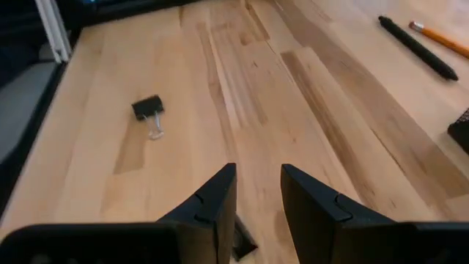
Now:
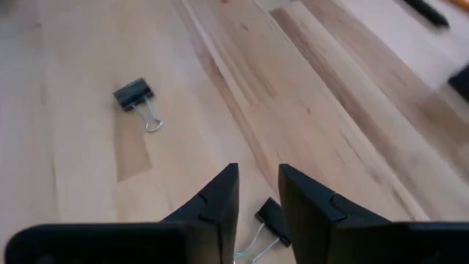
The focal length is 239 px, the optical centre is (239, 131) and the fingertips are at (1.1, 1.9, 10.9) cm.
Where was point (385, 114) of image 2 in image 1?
[373, 154]
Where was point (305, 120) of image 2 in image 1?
[288, 148]
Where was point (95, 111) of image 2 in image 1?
[115, 117]
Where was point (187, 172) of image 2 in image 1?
[172, 175]
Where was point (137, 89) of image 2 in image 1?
[151, 103]
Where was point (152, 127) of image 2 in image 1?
[154, 135]
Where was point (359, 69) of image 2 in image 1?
[355, 110]
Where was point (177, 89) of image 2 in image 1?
[183, 107]
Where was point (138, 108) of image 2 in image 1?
[149, 119]
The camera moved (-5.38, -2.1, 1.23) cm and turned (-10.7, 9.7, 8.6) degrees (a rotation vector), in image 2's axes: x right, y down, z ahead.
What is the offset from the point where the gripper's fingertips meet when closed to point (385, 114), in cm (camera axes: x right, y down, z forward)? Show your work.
In image 1: (373, 154)
Lens distortion: small
Corrected for the turn = (373, 154) rotated by (10.7, -9.7, -8.6) degrees = (323, 93)
Disparity in x = 323 − 385 = -62 px
Pixels from centre = 323 − 239 = 84 px
Depth = (focal length × move right − pixels from centre × move ahead) / disparity = (239 × (-5.38) − 84 × 1.23) / (-62) = (-1285.82 − 103.32) / (-62) = -1389.14 / (-62) = 22.4 cm
Right of the camera ≈ 13.9 cm
Down from the camera ≈ -1.7 cm
From the fingertips = (right, down, depth) − fingertips = (13.9, -1.7, 22.4) − (1.1, 1.9, 10.9) = (12.8, -3.6, 11.5) cm
Is that point where the fingertips would close? no
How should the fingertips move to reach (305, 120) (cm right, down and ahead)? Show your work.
In image 1: (288, 148)
Lens distortion: small
Corrected for the turn = (288, 148) rotated by (10.7, -9.7, -8.6) degrees = (246, 99)
Disparity in x = 246 − 305 = -59 px
Pixels from centre = 246 − 239 = 7 px
Depth = (focal length × move right − pixels from centre × move ahead) / disparity = (239 × (-5.38) − 7 × 1.23) / (-59) = (-1285.82 − 8.61) / (-59) = -1294.43 / (-59) = 21.9 cm
Right of the camera = (x − centre x) × depth / focal length = (305 − 239) × 21.9 / 239 = 6.0 cm
Down from the camera = (y − centre y) × depth / focal length = (120 − 131) × 21.9 / 239 = -1.0 cm
From the fingertips = (right, down, depth) − fingertips = (6.0, -1.0, 21.9) − (1.1, 1.9, 10.9) = (4.9, -2.9, 11.0) cm
Is that point where the fingertips would close? no
